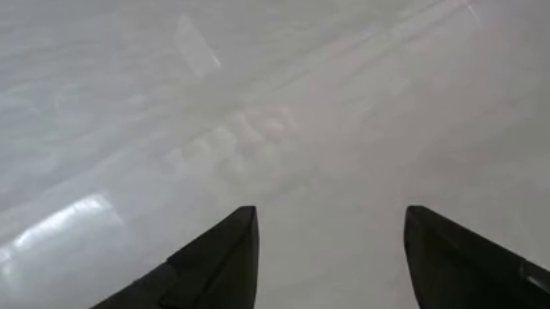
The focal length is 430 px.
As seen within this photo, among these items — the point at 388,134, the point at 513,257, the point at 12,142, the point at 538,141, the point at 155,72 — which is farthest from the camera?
the point at 538,141

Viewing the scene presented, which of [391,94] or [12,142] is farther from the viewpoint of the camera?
[391,94]

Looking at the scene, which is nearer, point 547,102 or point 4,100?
point 4,100

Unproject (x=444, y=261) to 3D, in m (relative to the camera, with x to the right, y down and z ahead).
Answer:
(0.033, 0.021, 0.082)

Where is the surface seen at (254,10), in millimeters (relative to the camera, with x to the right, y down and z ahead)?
(-12, -90, 269)

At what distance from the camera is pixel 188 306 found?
0.199 ft

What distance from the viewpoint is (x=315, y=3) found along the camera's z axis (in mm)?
291

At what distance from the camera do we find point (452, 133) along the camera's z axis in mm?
304

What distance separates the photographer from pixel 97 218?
199 mm

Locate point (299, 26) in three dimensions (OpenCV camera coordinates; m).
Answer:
(0.016, -0.083, 0.279)

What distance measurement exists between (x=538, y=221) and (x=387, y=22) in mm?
185

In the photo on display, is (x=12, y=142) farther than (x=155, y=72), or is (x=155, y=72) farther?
(x=155, y=72)

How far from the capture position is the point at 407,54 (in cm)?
31.1

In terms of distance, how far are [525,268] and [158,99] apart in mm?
193

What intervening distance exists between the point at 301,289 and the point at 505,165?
192 millimetres

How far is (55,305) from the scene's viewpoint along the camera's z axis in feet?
0.608

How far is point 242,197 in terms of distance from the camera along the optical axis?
22.8cm

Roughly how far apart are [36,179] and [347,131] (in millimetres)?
169

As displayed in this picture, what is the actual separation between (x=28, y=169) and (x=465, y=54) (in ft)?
1.014

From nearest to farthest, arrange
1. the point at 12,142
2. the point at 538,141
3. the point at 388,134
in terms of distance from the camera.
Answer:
1. the point at 12,142
2. the point at 388,134
3. the point at 538,141

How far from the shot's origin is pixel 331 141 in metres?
0.261

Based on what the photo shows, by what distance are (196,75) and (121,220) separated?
0.087m

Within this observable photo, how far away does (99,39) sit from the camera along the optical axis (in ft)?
0.735
